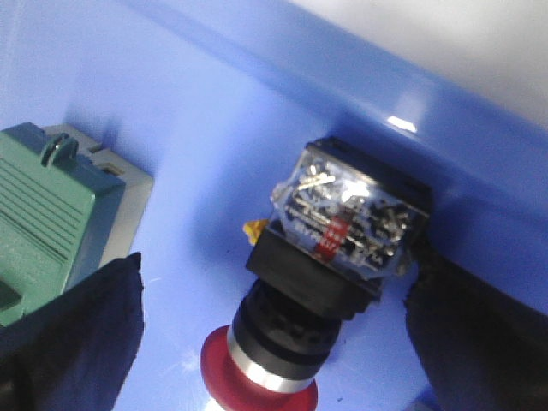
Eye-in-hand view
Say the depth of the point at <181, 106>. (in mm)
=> 147 millimetres.
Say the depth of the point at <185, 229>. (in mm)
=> 157 millimetres.
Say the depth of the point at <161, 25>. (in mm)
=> 142 millimetres.
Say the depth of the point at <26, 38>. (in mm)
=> 168 millimetres.
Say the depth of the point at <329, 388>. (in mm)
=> 148 millimetres.
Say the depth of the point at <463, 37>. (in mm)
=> 114 millimetres.
